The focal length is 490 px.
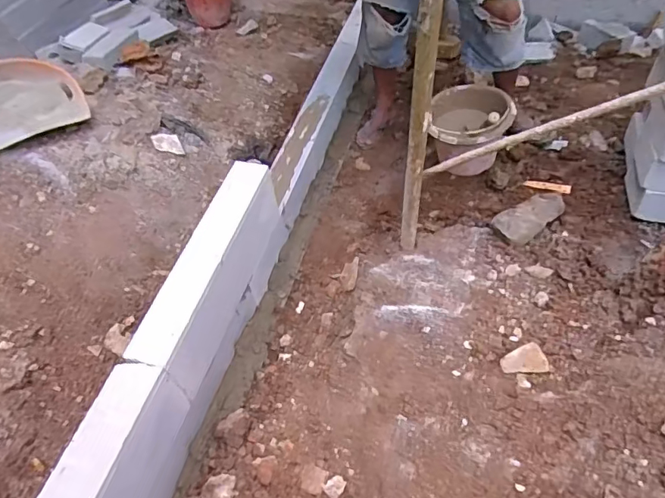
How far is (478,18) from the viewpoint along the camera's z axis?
1488 millimetres

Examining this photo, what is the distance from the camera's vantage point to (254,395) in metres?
1.323

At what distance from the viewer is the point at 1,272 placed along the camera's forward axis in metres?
1.395

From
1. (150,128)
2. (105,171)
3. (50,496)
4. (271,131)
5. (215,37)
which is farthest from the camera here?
(215,37)

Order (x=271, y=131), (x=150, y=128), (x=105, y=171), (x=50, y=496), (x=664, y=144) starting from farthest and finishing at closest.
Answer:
(x=271, y=131)
(x=150, y=128)
(x=105, y=171)
(x=664, y=144)
(x=50, y=496)

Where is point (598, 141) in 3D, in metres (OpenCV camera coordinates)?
(0.885, -0.356, 1.638)

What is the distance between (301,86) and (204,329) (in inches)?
56.27

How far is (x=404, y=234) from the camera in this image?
1387mm

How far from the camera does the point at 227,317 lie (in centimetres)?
125.2

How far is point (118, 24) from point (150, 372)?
6.304 feet

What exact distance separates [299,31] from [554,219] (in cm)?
170.7

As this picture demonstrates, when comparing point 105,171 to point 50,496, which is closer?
point 50,496

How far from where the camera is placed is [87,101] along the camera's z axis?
179.6 cm

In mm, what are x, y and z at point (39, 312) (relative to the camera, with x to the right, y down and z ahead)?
(-808, 174, 1357)

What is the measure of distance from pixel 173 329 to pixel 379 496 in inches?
22.91

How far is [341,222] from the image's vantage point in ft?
5.602

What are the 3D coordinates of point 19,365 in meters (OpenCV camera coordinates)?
(-0.796, 0.297, 1.253)

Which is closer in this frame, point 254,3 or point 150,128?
point 150,128

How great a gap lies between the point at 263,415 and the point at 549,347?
732 millimetres

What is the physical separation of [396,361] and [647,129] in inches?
39.50

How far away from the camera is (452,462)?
1036 millimetres

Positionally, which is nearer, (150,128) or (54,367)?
(54,367)

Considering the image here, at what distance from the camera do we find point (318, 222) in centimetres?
172.1
